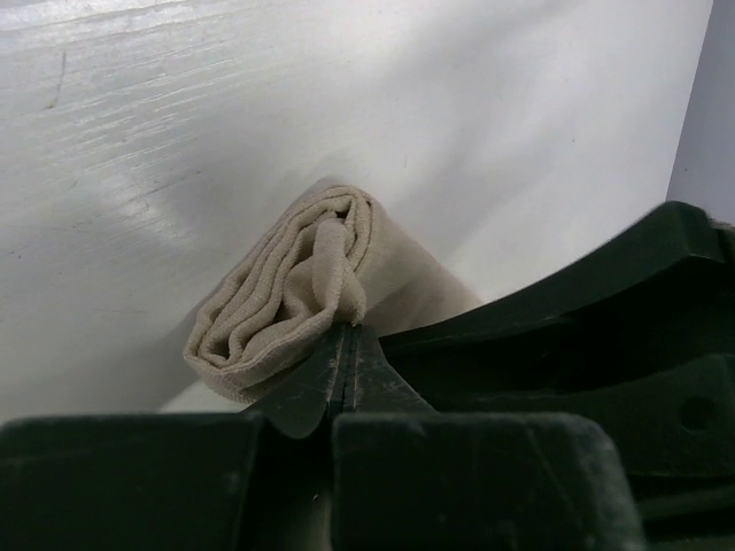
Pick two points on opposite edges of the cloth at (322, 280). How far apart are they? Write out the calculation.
Real size ≈ 8.4 cm
Opposite edges: (189, 338), (415, 241)
Apparent size = √((415 − 189)² + (338 − 241)²) = 246 px
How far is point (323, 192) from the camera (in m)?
0.15
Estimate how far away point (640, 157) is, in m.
0.41
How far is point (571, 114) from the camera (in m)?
0.27
